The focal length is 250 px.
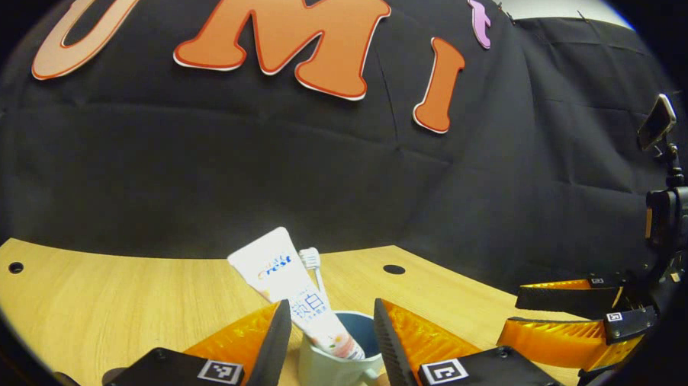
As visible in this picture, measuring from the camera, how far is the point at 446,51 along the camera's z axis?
1.676 ft

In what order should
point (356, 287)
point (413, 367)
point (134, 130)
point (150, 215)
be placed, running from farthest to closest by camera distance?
point (356, 287)
point (150, 215)
point (134, 130)
point (413, 367)

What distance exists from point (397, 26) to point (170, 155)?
550mm

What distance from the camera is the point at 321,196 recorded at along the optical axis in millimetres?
505

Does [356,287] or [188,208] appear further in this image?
[356,287]

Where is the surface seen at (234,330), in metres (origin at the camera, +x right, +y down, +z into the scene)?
(-0.054, 0.079, 0.095)

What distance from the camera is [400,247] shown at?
28.53 inches

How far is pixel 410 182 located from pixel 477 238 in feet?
1.17

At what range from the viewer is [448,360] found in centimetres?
6.5

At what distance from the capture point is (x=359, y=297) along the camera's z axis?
1.400ft

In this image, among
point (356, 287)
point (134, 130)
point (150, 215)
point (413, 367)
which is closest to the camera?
point (413, 367)

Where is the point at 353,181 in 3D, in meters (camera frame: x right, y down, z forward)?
(0.021, -0.028, 0.529)

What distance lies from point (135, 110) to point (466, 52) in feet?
2.70

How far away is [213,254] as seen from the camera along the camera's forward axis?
1.458 feet

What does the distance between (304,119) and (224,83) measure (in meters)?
0.16

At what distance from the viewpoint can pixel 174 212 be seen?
36.5cm

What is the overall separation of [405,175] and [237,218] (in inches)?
16.15

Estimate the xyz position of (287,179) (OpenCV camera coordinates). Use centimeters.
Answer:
(-10.7, -3.0, 45.7)

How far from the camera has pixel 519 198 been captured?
67.9cm

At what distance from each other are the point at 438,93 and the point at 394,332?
2.038 feet

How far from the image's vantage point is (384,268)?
566 mm

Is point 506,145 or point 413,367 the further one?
point 506,145

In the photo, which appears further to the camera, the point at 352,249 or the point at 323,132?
the point at 352,249
